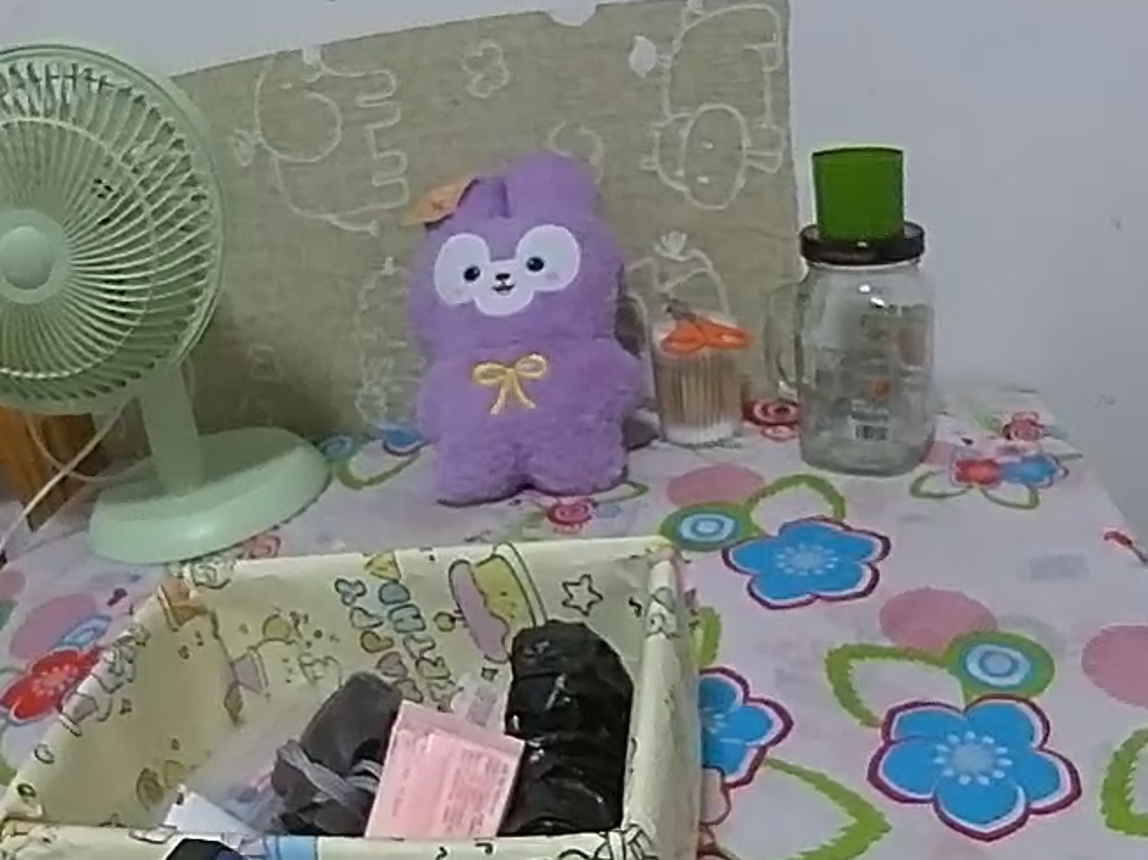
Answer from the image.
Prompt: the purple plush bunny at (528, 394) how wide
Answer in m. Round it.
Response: Roughly 0.12 m.

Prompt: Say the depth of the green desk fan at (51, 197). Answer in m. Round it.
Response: Roughly 0.47 m.

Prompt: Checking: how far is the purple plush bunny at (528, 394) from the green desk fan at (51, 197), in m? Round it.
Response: Roughly 0.30 m.

